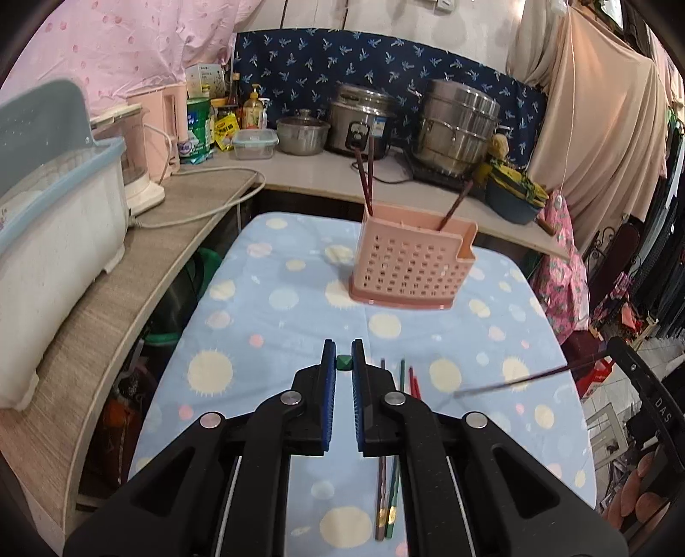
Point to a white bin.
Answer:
[51, 239]

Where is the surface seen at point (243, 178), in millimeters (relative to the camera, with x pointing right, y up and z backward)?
(-236, 236, -561)

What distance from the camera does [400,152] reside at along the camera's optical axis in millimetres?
1081

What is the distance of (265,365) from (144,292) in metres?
0.191

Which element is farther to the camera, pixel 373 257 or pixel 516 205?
pixel 516 205

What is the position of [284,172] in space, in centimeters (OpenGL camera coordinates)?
(-16.6, 29.5, -68.6)

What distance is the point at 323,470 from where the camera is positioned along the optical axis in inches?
8.85

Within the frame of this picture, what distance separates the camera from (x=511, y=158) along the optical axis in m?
0.922

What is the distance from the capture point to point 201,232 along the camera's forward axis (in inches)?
15.34

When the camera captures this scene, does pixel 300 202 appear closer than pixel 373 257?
No

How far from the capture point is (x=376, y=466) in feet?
0.770

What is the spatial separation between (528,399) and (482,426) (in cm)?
38.1

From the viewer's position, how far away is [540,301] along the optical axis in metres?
0.823

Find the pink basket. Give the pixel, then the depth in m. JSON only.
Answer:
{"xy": [410, 267], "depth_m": 0.371}

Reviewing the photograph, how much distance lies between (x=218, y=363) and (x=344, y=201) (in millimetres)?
501

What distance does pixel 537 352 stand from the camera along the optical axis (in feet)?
1.241

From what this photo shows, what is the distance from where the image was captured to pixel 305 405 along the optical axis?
0.253ft

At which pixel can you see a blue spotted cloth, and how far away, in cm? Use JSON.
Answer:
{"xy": [278, 325], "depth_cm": 36.0}

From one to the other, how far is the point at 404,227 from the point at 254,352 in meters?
0.254

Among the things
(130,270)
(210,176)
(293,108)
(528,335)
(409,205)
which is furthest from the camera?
(293,108)

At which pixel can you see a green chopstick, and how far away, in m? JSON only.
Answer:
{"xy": [394, 492], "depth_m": 0.211}
